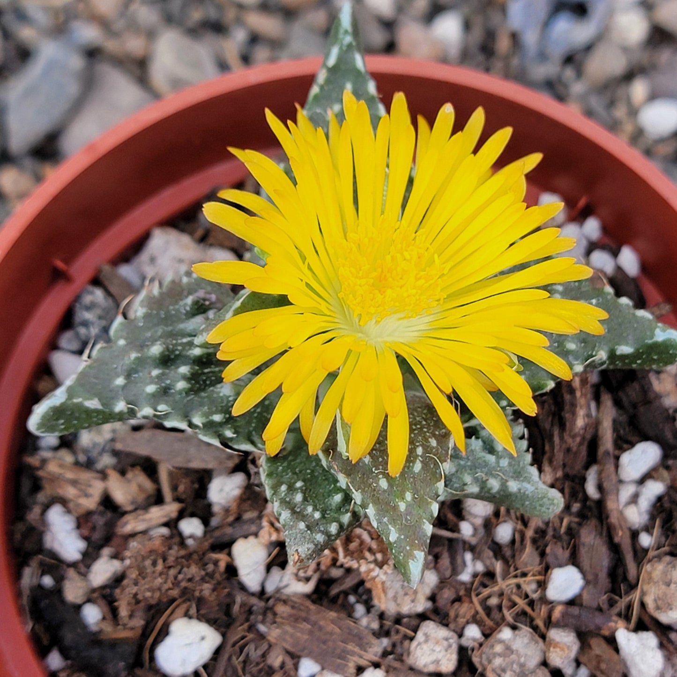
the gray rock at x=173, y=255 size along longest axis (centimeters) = 1.5
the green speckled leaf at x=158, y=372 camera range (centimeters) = 12.0
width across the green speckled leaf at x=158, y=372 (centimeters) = 1.6
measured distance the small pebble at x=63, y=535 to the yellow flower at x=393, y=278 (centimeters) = 5.6
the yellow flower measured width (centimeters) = 4.2
